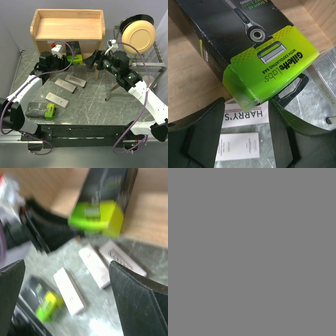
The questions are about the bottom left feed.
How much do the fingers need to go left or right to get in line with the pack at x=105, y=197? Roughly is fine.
7 cm to the right.

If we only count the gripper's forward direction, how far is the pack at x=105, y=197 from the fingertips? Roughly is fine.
17 cm.

